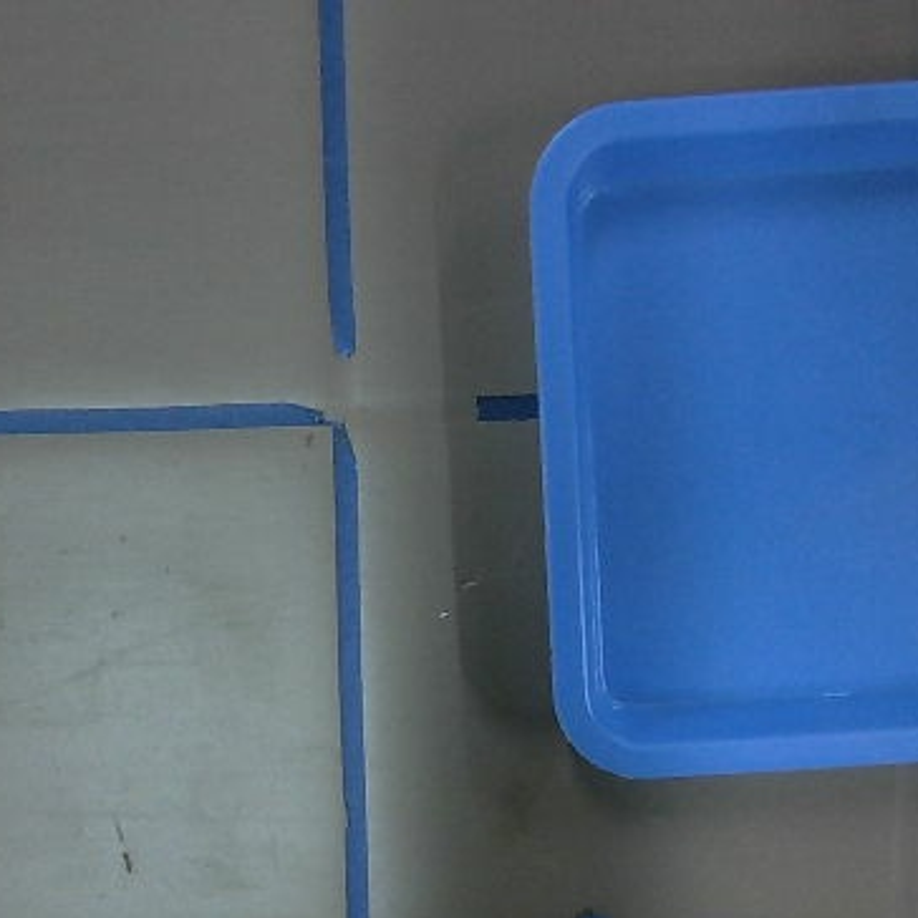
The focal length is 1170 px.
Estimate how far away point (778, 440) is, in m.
0.492
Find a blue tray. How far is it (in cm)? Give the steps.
Position in the image: (861, 326)
Edges: (851, 86), (884, 761)
Apparent size = √((884 − 851)² + (761 − 86)²) = 676 px
True size ≈ 26.5 cm
Distance = focal length × true size / apparent size = 1170 × 26.5 / 676 = 45.9 cm
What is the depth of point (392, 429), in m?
0.496
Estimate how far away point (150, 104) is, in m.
0.481
